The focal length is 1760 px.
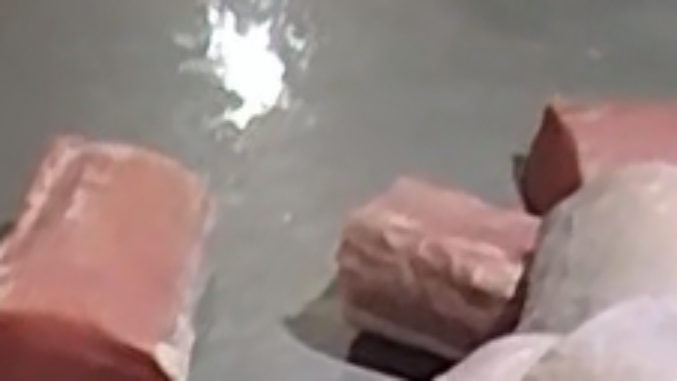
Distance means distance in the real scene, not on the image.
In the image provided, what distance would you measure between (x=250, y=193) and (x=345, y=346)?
0.685 ft

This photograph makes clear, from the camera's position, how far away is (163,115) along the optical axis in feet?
4.05

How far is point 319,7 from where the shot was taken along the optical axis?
1.51 metres

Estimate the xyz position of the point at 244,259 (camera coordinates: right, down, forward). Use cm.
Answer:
(-5.5, 4.0, 101.8)

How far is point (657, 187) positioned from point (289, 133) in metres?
0.31

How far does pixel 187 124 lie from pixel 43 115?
0.16 meters

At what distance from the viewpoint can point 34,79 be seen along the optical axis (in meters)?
1.35

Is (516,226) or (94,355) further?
(516,226)

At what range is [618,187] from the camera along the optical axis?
92.8cm

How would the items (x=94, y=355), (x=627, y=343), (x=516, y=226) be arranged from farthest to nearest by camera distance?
(x=516, y=226) → (x=94, y=355) → (x=627, y=343)

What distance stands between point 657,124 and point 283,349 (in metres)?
0.39

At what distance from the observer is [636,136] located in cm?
120.8

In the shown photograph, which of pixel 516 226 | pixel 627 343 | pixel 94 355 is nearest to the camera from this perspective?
pixel 627 343

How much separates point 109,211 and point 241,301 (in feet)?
0.35

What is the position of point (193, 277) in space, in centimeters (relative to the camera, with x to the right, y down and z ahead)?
(-7.8, 4.7, 94.5)

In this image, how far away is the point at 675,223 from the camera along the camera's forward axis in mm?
913

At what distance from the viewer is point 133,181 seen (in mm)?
990

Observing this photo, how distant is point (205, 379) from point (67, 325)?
0.10 m

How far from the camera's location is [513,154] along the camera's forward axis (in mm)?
1233

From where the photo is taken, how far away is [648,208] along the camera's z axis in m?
0.93

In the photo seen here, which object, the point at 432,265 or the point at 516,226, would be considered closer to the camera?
the point at 432,265

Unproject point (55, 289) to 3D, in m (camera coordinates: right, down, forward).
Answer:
(-0.143, 0.050, 0.885)
